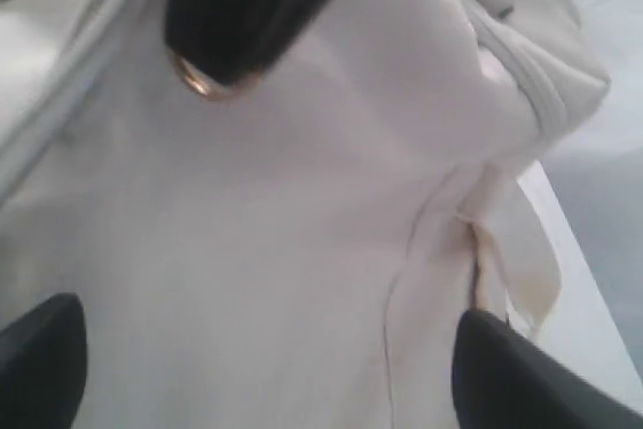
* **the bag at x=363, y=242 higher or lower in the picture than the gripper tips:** higher
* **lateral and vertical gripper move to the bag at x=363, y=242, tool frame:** 5.3 centimeters right, then 6.5 centimeters down
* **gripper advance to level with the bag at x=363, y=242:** 18.6 centimeters
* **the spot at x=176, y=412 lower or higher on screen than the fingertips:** lower
